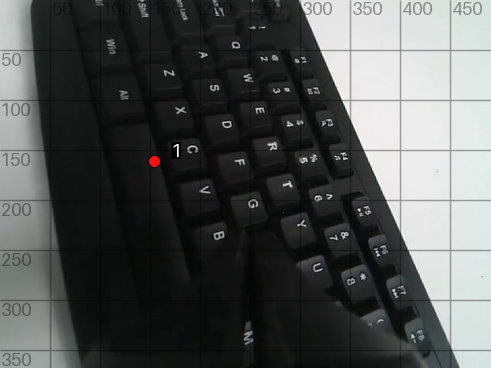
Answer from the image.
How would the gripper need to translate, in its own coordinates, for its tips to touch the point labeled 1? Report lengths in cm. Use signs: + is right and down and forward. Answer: (-3.7, -2.4, 4.2)
